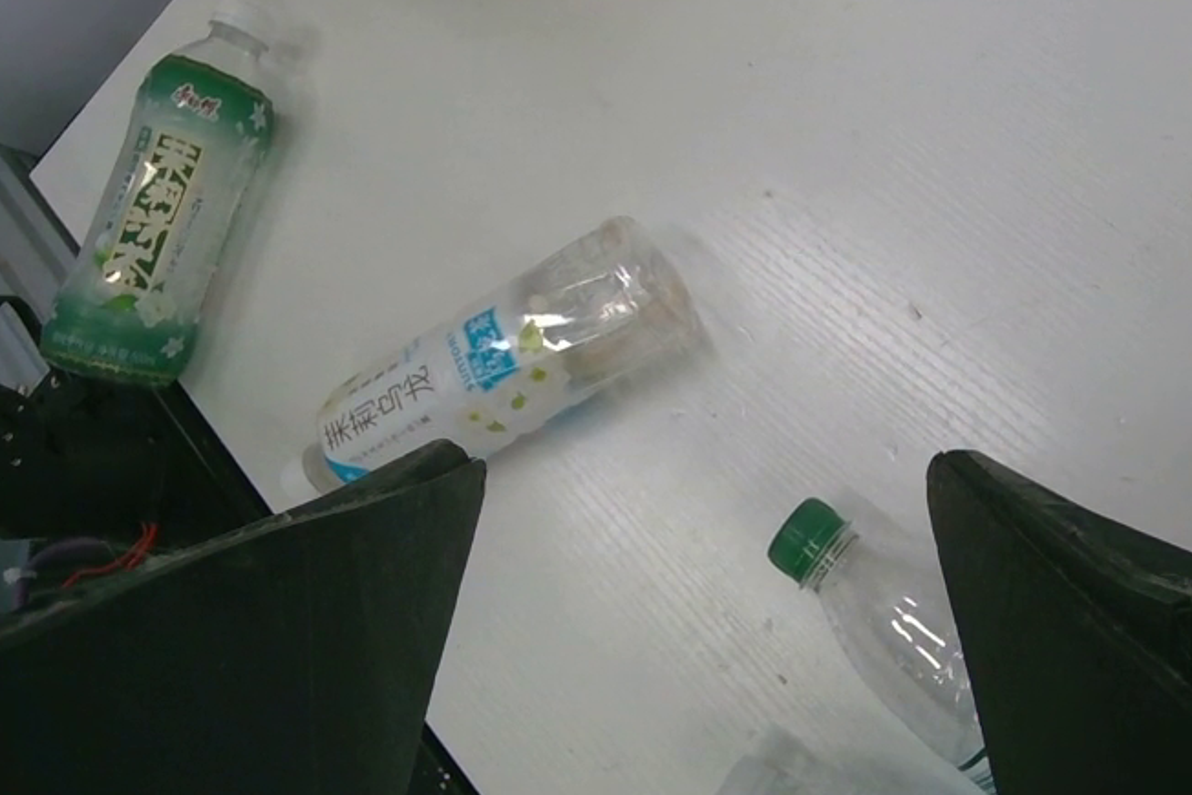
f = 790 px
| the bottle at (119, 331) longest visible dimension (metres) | 0.217 |
